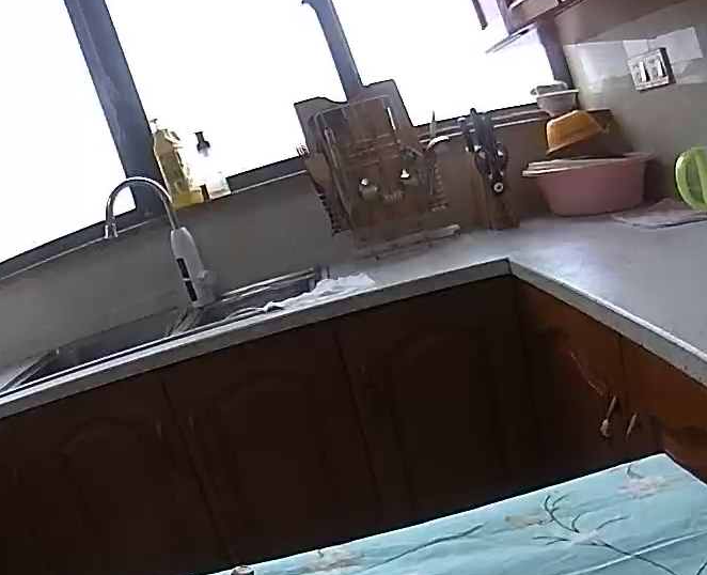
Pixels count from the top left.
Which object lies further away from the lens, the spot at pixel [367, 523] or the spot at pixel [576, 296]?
The spot at pixel [367, 523].
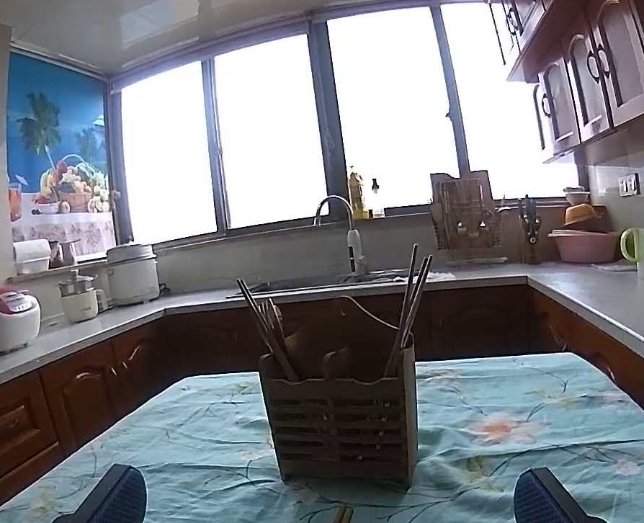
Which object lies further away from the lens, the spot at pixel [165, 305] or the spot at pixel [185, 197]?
The spot at pixel [185, 197].
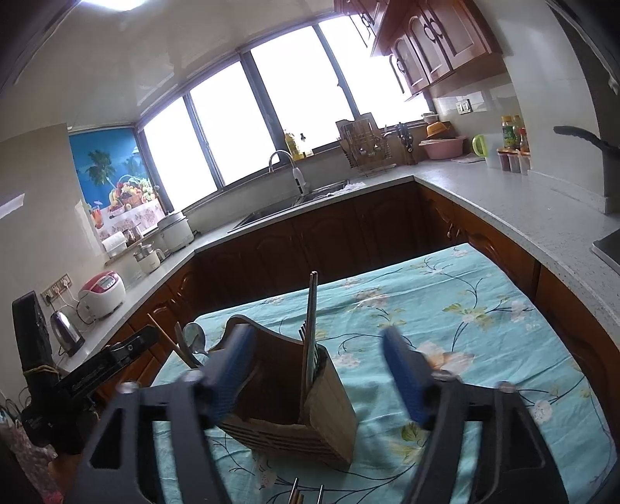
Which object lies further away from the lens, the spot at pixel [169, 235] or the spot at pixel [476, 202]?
The spot at pixel [169, 235].
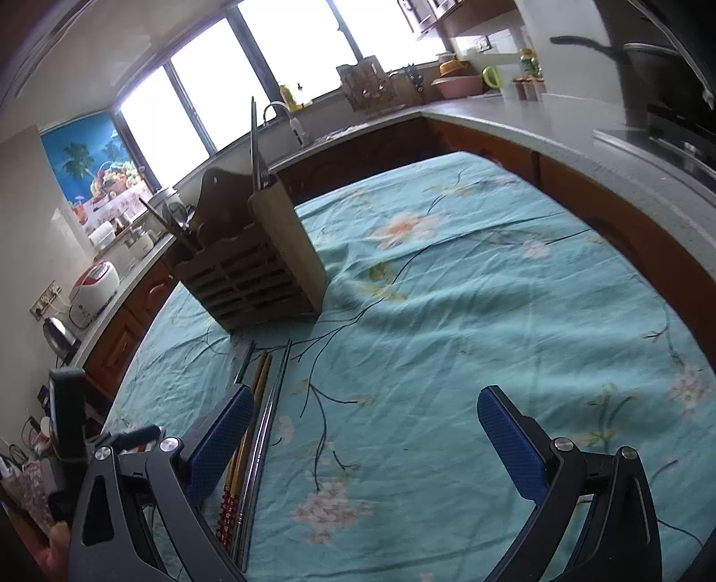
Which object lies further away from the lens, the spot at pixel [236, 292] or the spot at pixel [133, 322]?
The spot at pixel [133, 322].
